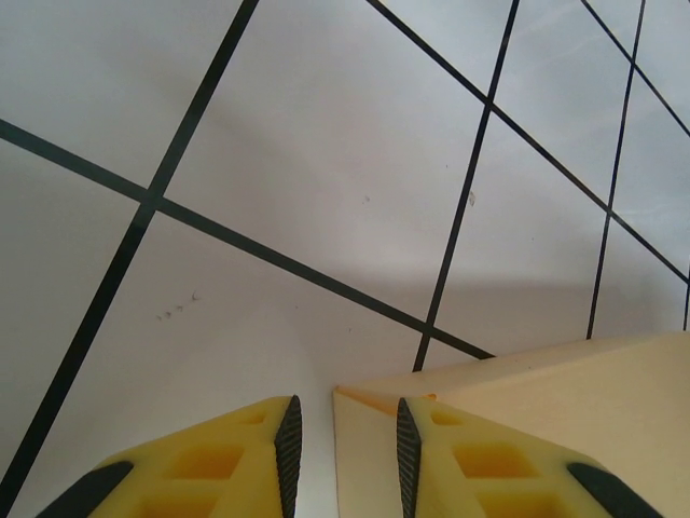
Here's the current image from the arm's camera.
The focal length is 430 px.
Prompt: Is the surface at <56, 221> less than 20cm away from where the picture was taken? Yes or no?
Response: yes

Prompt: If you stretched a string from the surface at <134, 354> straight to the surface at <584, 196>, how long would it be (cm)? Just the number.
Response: 21.2

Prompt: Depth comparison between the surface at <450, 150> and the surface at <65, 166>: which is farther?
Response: surface at <450, 150>

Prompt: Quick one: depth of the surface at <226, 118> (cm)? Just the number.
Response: 12.0

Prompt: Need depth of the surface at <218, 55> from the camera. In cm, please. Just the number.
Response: 12.0

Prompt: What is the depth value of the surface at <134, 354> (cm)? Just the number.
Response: 10.4

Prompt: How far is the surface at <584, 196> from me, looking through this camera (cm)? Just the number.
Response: 21.3

